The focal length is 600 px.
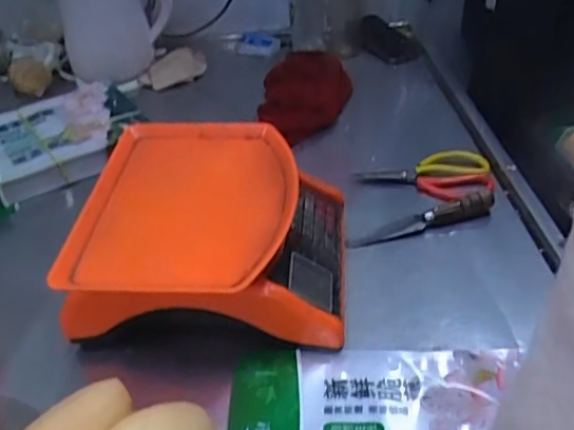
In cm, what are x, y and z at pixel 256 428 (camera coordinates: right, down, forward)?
(-2.8, 19.6, 55.1)

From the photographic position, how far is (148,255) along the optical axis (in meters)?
0.592

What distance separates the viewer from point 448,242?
749mm

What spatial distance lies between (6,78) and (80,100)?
218 millimetres

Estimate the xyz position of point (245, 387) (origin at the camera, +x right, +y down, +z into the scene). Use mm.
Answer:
(-41, 170, 593)

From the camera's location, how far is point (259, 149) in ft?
2.316

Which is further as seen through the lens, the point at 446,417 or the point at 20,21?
the point at 20,21

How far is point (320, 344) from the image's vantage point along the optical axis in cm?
61.0

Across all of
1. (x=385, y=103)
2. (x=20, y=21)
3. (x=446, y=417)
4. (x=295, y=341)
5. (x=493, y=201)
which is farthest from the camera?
(x=20, y=21)

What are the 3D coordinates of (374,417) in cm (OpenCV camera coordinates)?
(8.1, 18.8, 55.6)

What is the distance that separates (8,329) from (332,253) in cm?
39.5

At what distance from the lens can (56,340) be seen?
2.129 ft

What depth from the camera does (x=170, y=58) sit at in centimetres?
108.5

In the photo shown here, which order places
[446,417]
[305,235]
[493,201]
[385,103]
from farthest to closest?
[385,103], [493,201], [305,235], [446,417]

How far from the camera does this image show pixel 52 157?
855 mm

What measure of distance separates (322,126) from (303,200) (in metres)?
0.301

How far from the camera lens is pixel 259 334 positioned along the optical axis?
61.4 centimetres

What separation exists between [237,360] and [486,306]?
0.281 meters

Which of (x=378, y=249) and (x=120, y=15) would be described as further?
(x=120, y=15)

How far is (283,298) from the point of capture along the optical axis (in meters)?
0.580

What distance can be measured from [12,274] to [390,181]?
51.9 centimetres

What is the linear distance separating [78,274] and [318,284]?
0.813 ft

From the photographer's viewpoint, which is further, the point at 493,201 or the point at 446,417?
the point at 493,201
